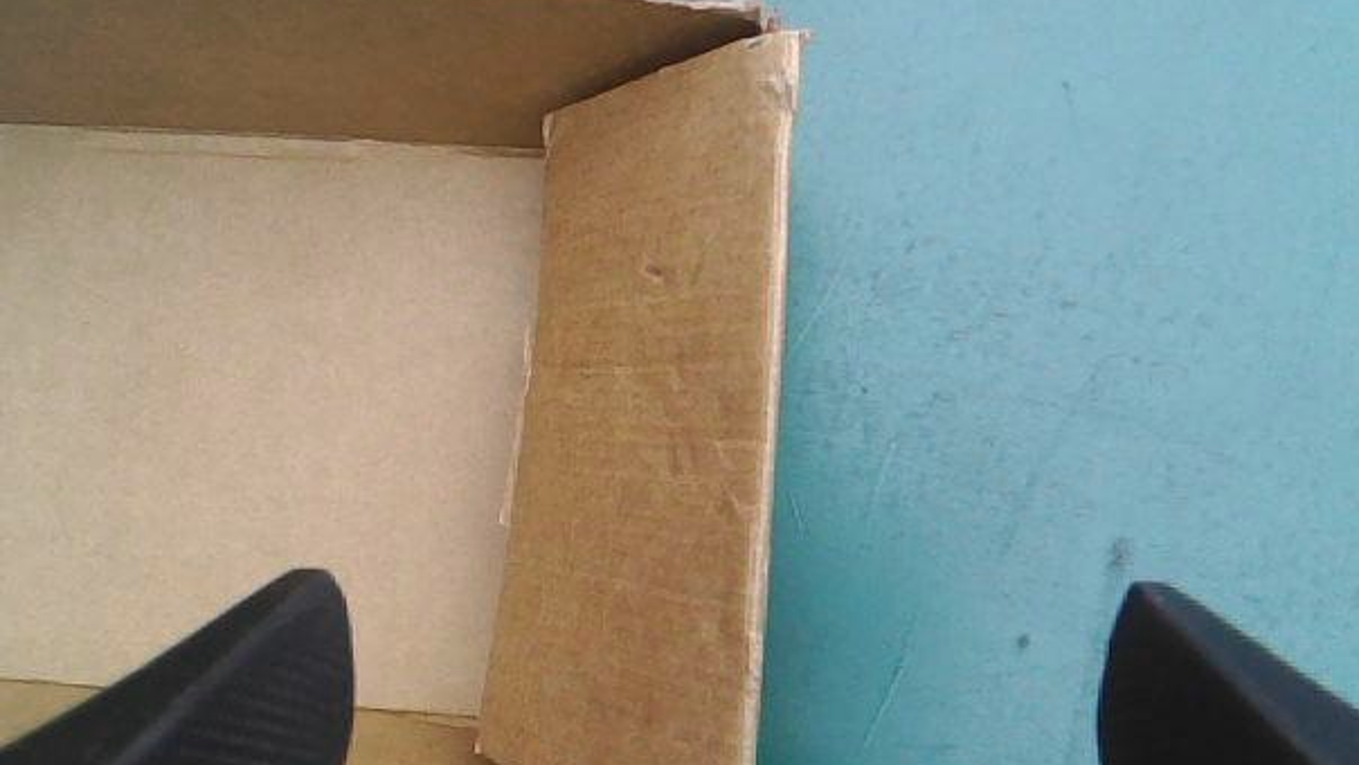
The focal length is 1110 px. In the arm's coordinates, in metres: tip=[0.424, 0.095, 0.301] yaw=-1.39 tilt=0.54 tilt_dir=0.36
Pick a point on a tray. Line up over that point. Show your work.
Tray: pixel (640, 415)
Spot straight below the gripper: (772, 607)
Error right in the image ≈ -0.035 m
Error up in the image ≈ 0.043 m
Image right, in the arm's axes = (cos(yaw), sin(yaw)) = (cos(-1.39), sin(-1.39)) = (0.180, -0.984)
Image up, in the arm's axes = (-sin(yaw), cos(yaw)) = (0.984, 0.180)
Move = error right × image right + error up × image up = -0.035 × (0.180, -0.984) + 0.043 × (0.984, 0.180) = (0.036, 0.042) m
New position = tip + move = (0.424, 0.095) + (0.036, 0.042) = (0.460, 0.137) m
Length of the move = √(0.036² + 0.042²) = 0.055 m
Already lined up (within 0.02 m)? 0.055 ≥ 0.02, so no
